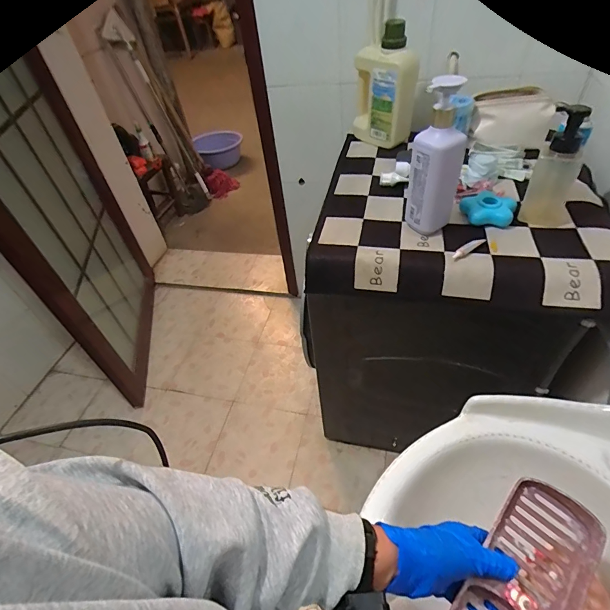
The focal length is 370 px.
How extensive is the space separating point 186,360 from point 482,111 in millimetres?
1351

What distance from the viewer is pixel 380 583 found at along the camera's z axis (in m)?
0.33

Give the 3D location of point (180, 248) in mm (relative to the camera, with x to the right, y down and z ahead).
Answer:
(-705, -318, 2063)

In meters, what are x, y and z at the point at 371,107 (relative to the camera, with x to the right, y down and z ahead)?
(0.168, -0.498, 0.919)

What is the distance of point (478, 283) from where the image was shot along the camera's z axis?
2.124 ft

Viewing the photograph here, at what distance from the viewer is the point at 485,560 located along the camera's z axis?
0.35 m

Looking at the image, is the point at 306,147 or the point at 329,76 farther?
the point at 306,147

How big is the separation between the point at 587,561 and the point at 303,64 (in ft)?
3.83

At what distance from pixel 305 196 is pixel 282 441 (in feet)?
2.96

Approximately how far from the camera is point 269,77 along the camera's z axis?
1.05 meters

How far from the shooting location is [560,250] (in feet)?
2.15

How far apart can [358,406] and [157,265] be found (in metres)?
1.35

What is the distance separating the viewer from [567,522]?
41.1 centimetres

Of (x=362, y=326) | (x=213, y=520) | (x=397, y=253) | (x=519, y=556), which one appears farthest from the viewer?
(x=362, y=326)

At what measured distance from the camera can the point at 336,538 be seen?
1.071 feet

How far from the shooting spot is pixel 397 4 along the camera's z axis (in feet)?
2.93

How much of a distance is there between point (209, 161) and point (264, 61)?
1.70 m

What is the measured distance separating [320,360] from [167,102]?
188.8 centimetres

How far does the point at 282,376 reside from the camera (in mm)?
1508

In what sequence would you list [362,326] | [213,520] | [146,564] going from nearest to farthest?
1. [146,564]
2. [213,520]
3. [362,326]

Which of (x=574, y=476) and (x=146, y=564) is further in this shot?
(x=574, y=476)

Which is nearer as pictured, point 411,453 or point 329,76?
point 411,453

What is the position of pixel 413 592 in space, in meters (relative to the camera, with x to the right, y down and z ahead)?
(0.100, 0.267, 0.342)
